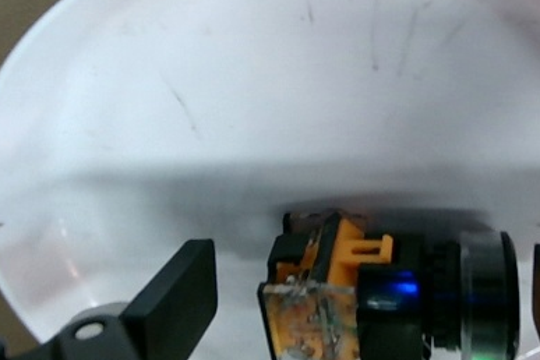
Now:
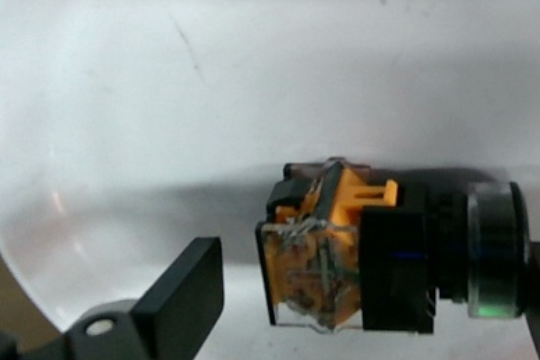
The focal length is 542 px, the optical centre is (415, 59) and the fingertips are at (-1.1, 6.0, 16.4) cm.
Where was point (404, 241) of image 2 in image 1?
[399, 295]
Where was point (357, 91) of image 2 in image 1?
[352, 148]
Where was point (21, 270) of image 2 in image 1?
[26, 311]
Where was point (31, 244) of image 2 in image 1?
[40, 294]
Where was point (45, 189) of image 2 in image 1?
[51, 242]
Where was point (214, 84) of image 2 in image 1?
[211, 143]
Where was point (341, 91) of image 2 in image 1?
[336, 148]
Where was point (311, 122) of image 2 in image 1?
[307, 175]
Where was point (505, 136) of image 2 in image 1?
[497, 185]
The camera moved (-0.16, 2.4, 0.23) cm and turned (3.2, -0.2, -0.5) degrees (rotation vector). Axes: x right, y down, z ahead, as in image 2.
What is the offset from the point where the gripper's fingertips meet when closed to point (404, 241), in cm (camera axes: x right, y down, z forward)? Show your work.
Match in image 1: (399, 295)
Lens distortion: small
Without the rotation = (399, 295) rotated by (-3.2, 0.2, 0.5) degrees = (398, 332)
Disparity in y = 332 − 241 = 91 px
Pixels from centre = 332 − 59 = 273 px
Depth = (focal length × move down − pixels from centre × move ahead) / disparity = (542 × 2.4 − 273 × 0.23) / 91 = (1300.8 − 62.79) / 91 = 1238.01 / 91 = 13.6 cm
Right of the camera = (x − centre x) × depth / focal length = (404 − 415) × 13.6 / 542 = -0.3 cm
Down from the camera = (y − centre y) × depth / focal length = (241 − 59) × 13.6 / 542 = 4.6 cm
From the fingertips = (right, down, depth) − fingertips = (-0.3, 4.6, 13.6) − (-1.1, 6.0, 16.4) = (0.8, -1.4, -2.8) cm
If I closed now, would that point be between the fingertips? maybe
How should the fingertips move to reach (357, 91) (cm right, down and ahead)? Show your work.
Match in image 1: (352, 148)
Lens distortion: small
Without the rotation = (352, 148) rotated by (-3.2, 0.2, 0.5) degrees = (352, 179)
Disparity in y = 179 − 91 = 88 px
Pixels from centre = 179 − 59 = 120 px
Depth = (focal length × move down − pixels from centre × move ahead) / disparity = (542 × 2.4 − 120 × 0.23) / 88 = (1300.8 − 27.6) / 88 = 1273.2 / 88 = 14.5 cm
Right of the camera = (x − centre x) × depth / focal length = (357 − 415) × 14.5 / 542 = -1.6 cm
Down from the camera = (y − centre y) × depth / focal length = (91 − 59) × 14.5 / 542 = 0.9 cm
From the fingertips = (right, down, depth) − fingertips = (-1.6, 0.9, 14.5) − (-1.1, 6.0, 16.4) = (-0.5, -5.1, -1.9) cm
If I closed now, would that point be between the fingertips? no
